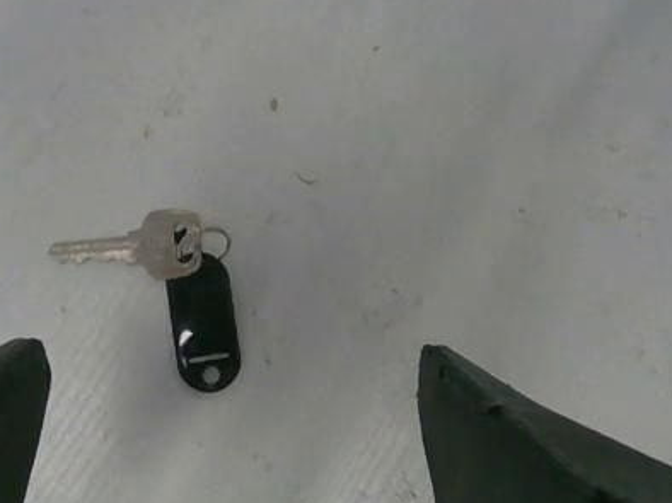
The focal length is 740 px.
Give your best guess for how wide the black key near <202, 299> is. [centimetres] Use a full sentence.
The real width of the black key near <202, 299> is roughly 2.1 centimetres.
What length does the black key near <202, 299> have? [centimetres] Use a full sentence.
The length of the black key near <202, 299> is about 4.2 centimetres.
